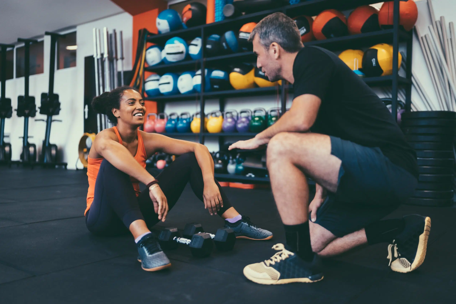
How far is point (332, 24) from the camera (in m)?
3.53
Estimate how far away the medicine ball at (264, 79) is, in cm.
402.7
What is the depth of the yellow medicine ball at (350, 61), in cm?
348.8
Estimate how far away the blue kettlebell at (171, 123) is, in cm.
478.5
